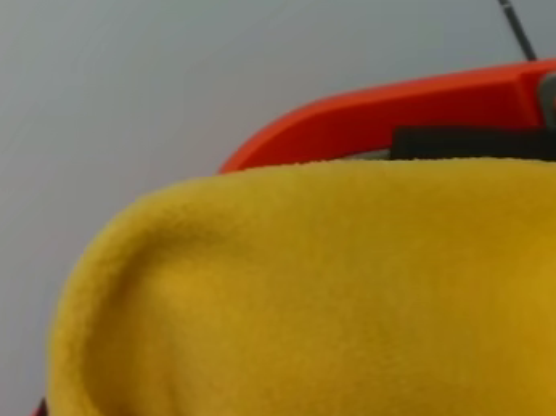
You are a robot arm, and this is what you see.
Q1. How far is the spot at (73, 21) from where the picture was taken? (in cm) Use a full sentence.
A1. Seen from the camera, the spot at (73, 21) lies at a depth of 30.0 cm.

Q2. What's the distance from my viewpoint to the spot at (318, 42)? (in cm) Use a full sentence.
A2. The spot at (318, 42) sits 31.6 cm from the camera.

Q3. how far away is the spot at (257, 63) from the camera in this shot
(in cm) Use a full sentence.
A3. The spot at (257, 63) lies at roughly 31.3 cm from the camera.

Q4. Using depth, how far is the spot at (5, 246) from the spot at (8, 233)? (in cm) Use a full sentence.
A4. From the spot at (5, 246) to the spot at (8, 233) it is 0.4 cm.

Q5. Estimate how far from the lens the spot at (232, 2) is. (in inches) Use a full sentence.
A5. The spot at (232, 2) is at a depth of 12.2 in.

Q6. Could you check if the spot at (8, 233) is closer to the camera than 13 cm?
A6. no

